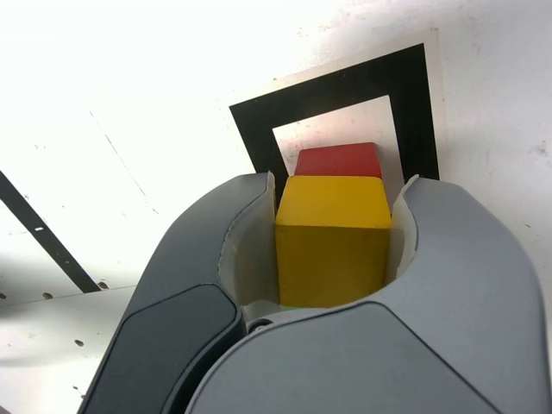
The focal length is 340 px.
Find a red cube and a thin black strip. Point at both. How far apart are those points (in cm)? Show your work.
Red cube: pixel (351, 159), depth ≈ 16.5 cm
Thin black strip: pixel (35, 226), depth ≈ 25.1 cm
Offset across the image ≈ 22.1 cm
Depth offset = 25.1 - 16.5 = 8.6 cm
Distance = √(offset across the image² + depth offset²) = √(22.1² + 8.6²) = 23.7 cm
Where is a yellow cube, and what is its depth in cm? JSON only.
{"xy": [332, 219], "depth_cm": 11.5}
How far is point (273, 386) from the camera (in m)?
0.05
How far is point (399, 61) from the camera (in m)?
0.15
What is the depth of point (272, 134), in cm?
18.4
